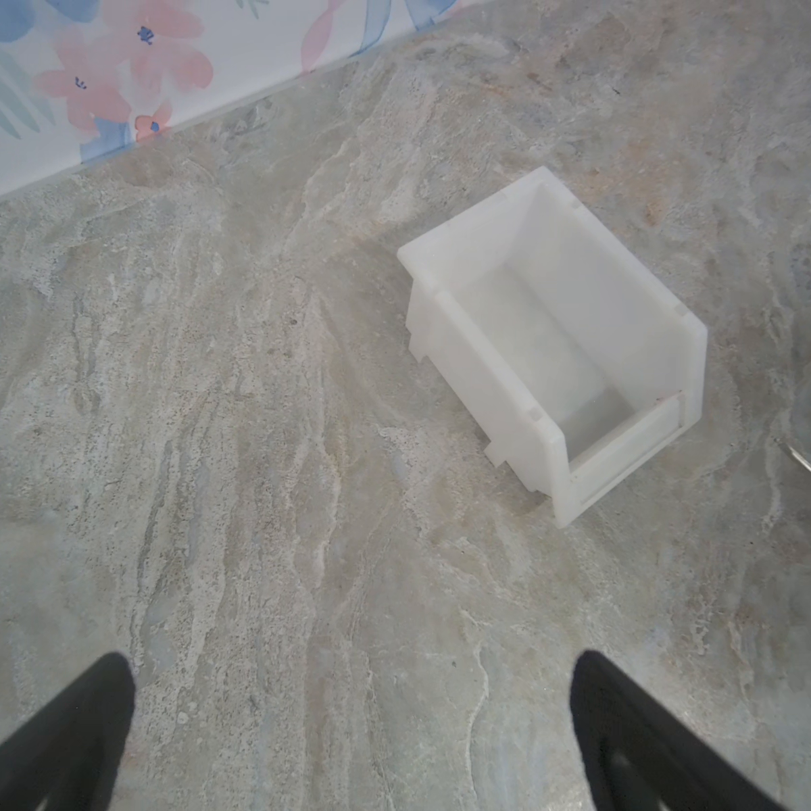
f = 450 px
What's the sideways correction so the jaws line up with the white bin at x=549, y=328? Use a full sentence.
The left/right gap between the gripper fingers and the white bin at x=549, y=328 measures 14.3 cm right.

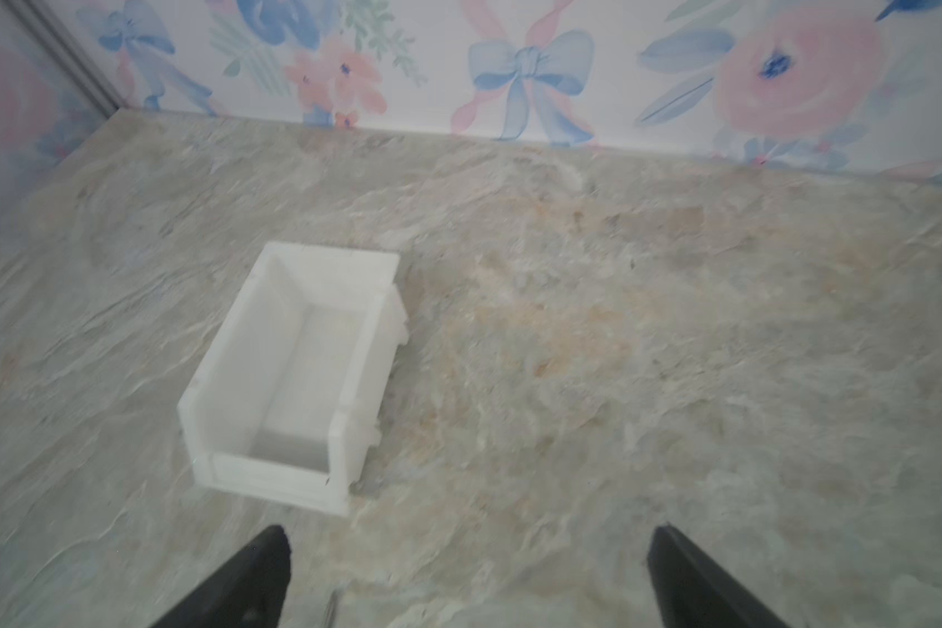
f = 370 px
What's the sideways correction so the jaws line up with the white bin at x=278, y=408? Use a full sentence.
The left/right gap between the gripper fingers and the white bin at x=278, y=408 measures 18.2 cm left.

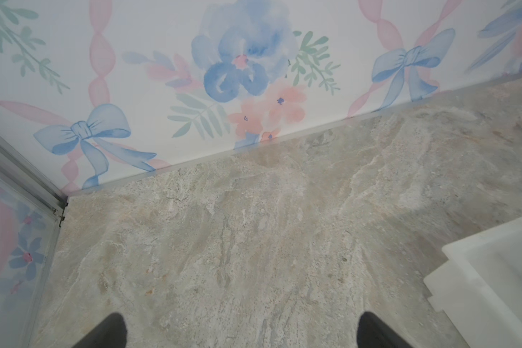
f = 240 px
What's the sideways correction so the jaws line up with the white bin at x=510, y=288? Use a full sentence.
The left/right gap between the gripper fingers and the white bin at x=510, y=288 measures 28.4 cm right.

